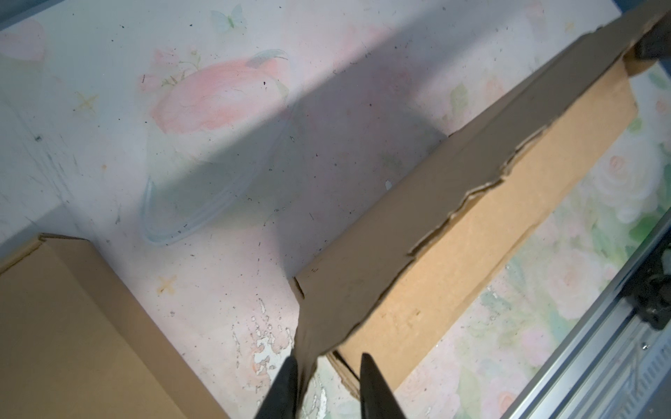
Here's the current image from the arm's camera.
Does the end effector need a leftward or rightward shift to align with the cardboard box at x=89, y=361? Reply in plain English. I'd say left.
What forward advance puts the fingertips level with the cardboard box at x=89, y=361? [cm] Reply in plain English. 7.3 cm ahead.
